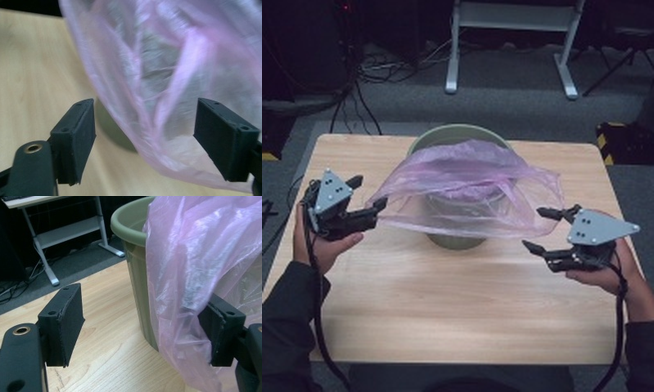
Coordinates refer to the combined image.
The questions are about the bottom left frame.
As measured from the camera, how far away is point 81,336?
32.4 centimetres

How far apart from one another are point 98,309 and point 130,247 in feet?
0.708

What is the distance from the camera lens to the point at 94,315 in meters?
0.365

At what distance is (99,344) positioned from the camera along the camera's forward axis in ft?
1.009

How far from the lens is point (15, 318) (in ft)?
1.243

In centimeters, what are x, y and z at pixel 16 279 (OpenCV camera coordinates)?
(-104.9, -13.2, 155.2)

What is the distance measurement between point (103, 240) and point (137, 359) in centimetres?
207.3

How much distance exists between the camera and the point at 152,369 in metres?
0.266

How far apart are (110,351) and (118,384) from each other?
0.188 ft

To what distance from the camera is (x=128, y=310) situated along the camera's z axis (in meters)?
0.369

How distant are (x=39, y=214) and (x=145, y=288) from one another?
6.323 ft

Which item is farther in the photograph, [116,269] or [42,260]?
[42,260]

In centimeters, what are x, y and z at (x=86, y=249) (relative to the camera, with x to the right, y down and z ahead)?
(-57.5, -57.3, 224.6)

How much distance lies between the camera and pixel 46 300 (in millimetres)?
421

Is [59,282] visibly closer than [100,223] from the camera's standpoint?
Yes

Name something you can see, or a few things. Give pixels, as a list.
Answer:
- bin (137,248)
- bag (209,257)

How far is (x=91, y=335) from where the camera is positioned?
0.324 meters

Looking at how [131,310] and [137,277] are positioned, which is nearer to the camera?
[137,277]
